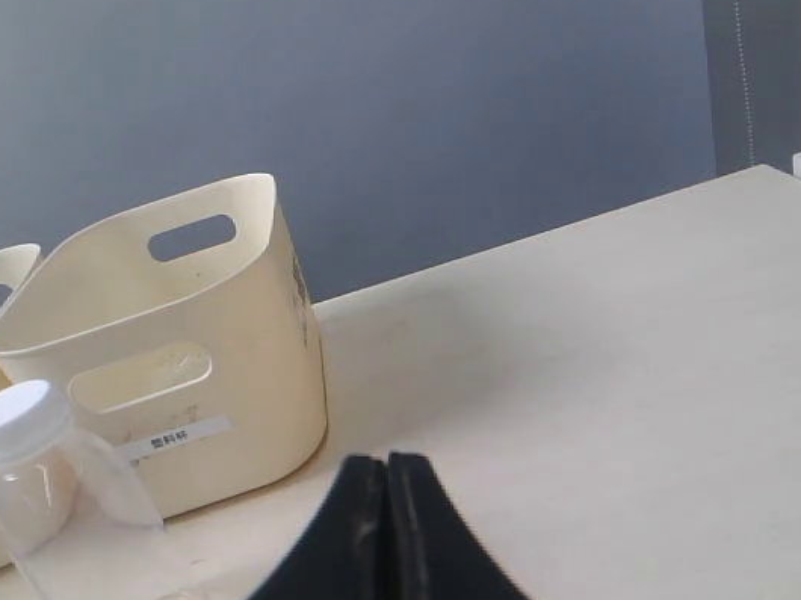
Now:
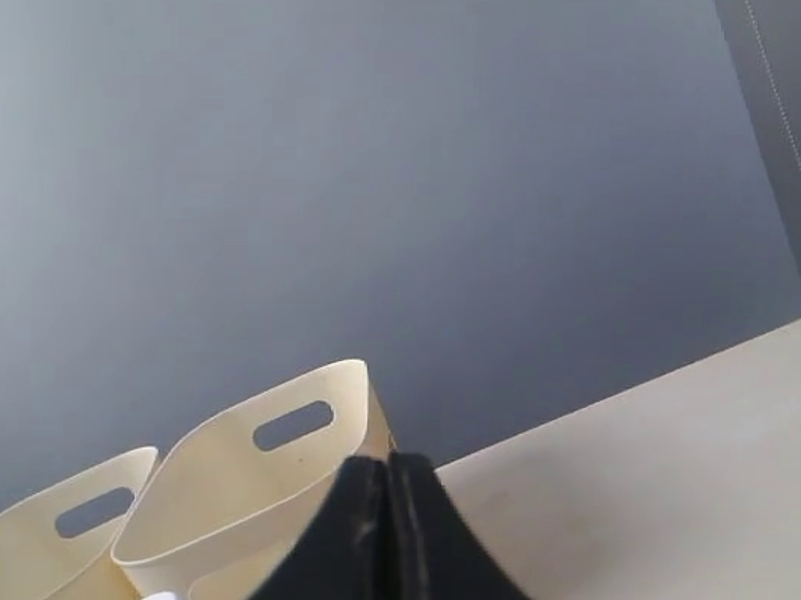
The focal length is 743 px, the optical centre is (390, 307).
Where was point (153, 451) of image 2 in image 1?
[34, 249]
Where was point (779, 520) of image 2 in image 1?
[657, 363]
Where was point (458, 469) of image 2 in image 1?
[359, 298]
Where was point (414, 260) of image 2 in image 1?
[336, 79]
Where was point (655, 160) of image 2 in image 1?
[598, 2]
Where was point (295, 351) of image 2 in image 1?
[199, 164]
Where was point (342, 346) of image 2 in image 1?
[250, 165]
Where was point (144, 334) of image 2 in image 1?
[29, 125]
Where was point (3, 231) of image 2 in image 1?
out of view
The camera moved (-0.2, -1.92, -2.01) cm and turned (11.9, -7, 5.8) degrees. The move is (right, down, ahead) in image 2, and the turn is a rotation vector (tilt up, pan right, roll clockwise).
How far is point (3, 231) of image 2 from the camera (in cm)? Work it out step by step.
In image 1: out of view, so can't triangulate
Depth ≈ 90.4 cm
